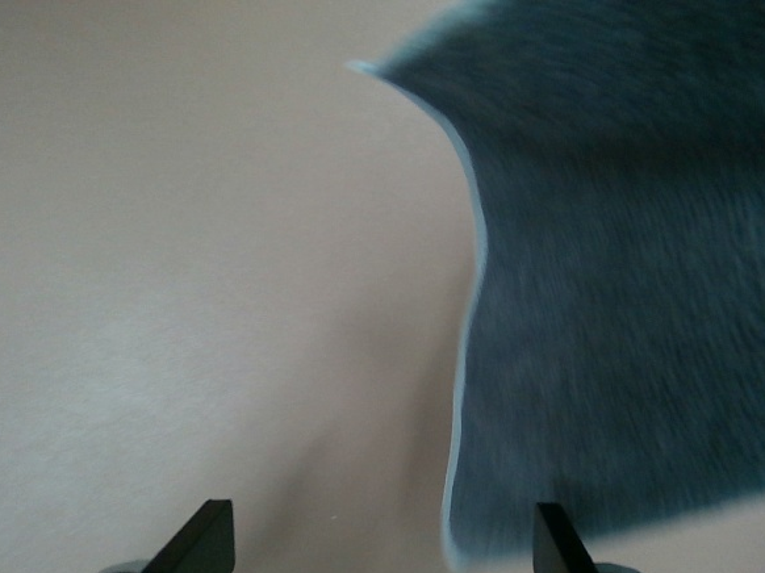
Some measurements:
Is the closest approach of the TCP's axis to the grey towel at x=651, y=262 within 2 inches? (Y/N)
N
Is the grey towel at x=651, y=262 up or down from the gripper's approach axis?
up
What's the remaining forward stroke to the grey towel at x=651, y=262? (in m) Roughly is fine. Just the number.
0.04
